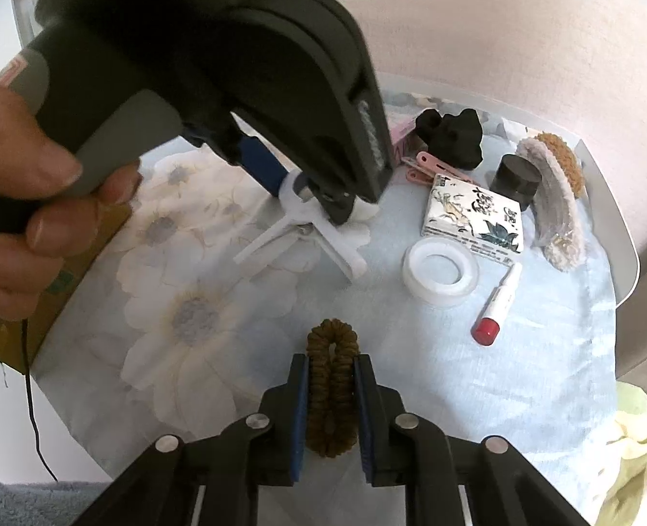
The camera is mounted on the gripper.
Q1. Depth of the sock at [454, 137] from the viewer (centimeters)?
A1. 20.3 cm

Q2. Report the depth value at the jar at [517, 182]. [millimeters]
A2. 186 mm

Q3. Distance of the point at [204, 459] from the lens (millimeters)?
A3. 63 mm

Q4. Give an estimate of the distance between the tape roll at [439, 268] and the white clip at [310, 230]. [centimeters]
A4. 8.2 cm

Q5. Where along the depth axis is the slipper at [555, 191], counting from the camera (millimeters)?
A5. 177 mm

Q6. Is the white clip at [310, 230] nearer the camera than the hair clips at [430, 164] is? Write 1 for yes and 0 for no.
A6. 1

